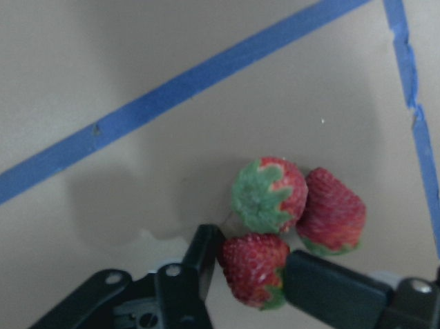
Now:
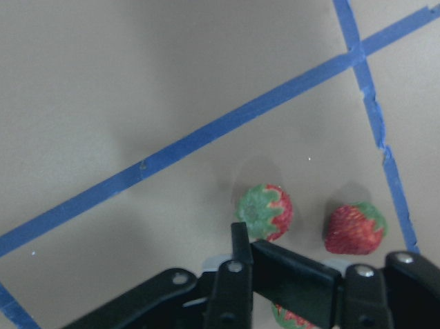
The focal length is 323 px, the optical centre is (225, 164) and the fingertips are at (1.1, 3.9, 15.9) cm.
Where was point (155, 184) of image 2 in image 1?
[114, 156]
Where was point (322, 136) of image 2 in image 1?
[339, 90]
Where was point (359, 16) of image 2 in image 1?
out of view
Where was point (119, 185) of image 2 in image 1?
[62, 158]
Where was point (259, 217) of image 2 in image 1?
[262, 206]
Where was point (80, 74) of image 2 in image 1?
out of view
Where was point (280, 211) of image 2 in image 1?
[288, 192]
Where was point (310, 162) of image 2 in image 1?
[322, 125]
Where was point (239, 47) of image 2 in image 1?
out of view
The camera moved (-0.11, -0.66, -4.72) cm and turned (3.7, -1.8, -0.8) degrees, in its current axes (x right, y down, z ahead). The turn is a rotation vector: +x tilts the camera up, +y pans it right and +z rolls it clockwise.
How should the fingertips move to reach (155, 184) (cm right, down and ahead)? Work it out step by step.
Match in image 1: (114, 156)
Lens distortion: small
With the camera's turn undone = (114, 156) rotated by (-3.7, 1.8, 0.8) degrees = (125, 175)
Disparity in x = 125 - 155 = -30 px
Pixels from centre = 125 - 225 = -100 px
Depth = (focal length * move right - pixels from centre * move ahead) / disparity = (323 * (-0.11) - (-100) * (-4.72)) / (-30) = (-35.53 - 472) / (-30) = -507.53 / (-30) = 16.9 cm
Right of the camera = (x - centre x) * depth / focal length = (155 - 225) * 16.9 / 323 = -3.7 cm
Down from the camera = (y - centre y) * depth / focal length = (184 - 164) * 16.9 / 323 = 1.0 cm
Offset = (right, down, depth) - fingertips = (-3.7, 1.0, 16.9) - (1.1, 3.9, 15.9) = (-4.8, -2.9, 1.0) cm
Between the fingers? no
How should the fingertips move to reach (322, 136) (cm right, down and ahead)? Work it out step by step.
Match in image 1: (339, 90)
Lens distortion: small
With the camera's turn undone = (339, 90) rotated by (-3.7, 1.8, 0.8) degrees = (350, 113)
Disparity in x = 350 - 322 = 28 px
Pixels from centre = 350 - 225 = 125 px
Depth = (focal length * move right - pixels from centre * move ahead) / disparity = (323 * (-0.11) - 125 * (-4.72)) / 28 = (-35.53 - (-590)) / 28 = 554.47 / 28 = 19.8 cm
Right of the camera = (x - centre x) * depth / focal length = (322 - 225) * 19.8 / 323 = 5.9 cm
Down from the camera = (y - centre y) * depth / focal length = (136 - 164) * 19.8 / 323 = -1.7 cm
Offset = (right, down, depth) - fingertips = (5.9, -1.7, 19.8) - (1.1, 3.9, 15.9) = (4.8, -5.6, 3.9) cm
Between the fingers? no
